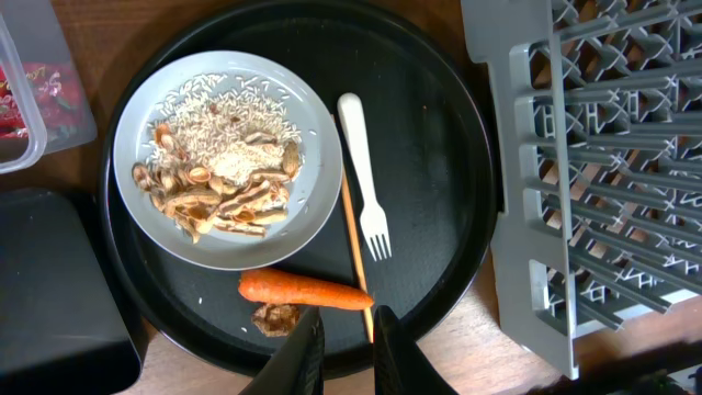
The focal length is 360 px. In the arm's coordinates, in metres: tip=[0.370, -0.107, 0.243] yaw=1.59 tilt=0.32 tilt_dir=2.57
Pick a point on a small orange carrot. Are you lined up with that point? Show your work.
Small orange carrot: at (269, 285)
Spot straight below the gripper: (302, 185)
Gap right in the image ≈ -0.033 m
Gap up in the image ≈ -0.086 m
Image right, in the arm's axes = (cos(yaw), sin(yaw)) = (cos(1.59), sin(1.59)) = (-0.019, 1.000)
Image up, in the arm's axes = (-sin(yaw), cos(yaw)) = (-1.000, -0.019)
Move = gap right · image right + gap up · image up = -0.033 · (-0.019, 1.000) + (-0.086) · (-1.000, -0.019) = (0.087, -0.031) m
New position = tip + move = (0.370, -0.107) + (0.087, -0.031) = (0.457, -0.138) m
Distance to move = √(0.087² + (-0.031)²) = 0.092 m
Lined up (within 0.02 m)? 0.092 ≥ 0.02, so no
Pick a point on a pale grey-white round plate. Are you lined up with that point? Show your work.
Pale grey-white round plate: at (227, 251)
Spot straight below the gripper: (302, 185)
Gap right in the image ≈ -0.070 m
Gap up in the image ≈ -0.060 m
Image right, in the arm's axes = (cos(yaw), sin(yaw)) = (cos(1.59), sin(1.59)) = (-0.019, 1.000)
Image up, in the arm's axes = (-sin(yaw), cos(yaw)) = (-1.000, -0.019)
Move = gap right · image right + gap up · image up = -0.070 · (-0.019, 1.000) + (-0.060) · (-1.000, -0.019) = (0.061, -0.069) m
New position = tip + move = (0.370, -0.107) + (0.061, -0.069) = (0.431, -0.176) m
Distance to move = √(0.061² + (-0.069)²) = 0.092 m
Lined up (within 0.02 m)? 0.092 ≥ 0.02, so no
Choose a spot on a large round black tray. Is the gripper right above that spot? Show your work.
Large round black tray: at (354, 49)
Spot straight below the gripper: (302, 185)
Gap right in the image ≈ 0.048 m
Gap up in the image ≈ 0.122 m
Image right, in the arm's axes = (cos(yaw), sin(yaw)) = (cos(1.59), sin(1.59)) = (-0.019, 1.000)
Image up, in the arm's axes = (-sin(yaw), cos(yaw)) = (-1.000, -0.019)
Move = gap right · image right + gap up · image up = 0.048 · (-0.019, 1.000) + 0.122 · (-1.000, -0.019) = (-0.123, 0.046) m
New position = tip + move = (0.370, -0.107) + (-0.123, 0.046) = (0.247, -0.061) m
Distance to move = √((-0.123)² + 0.046²) = 0.131 m
Lined up (within 0.02 m)? 0.131 ≥ 0.02, so no
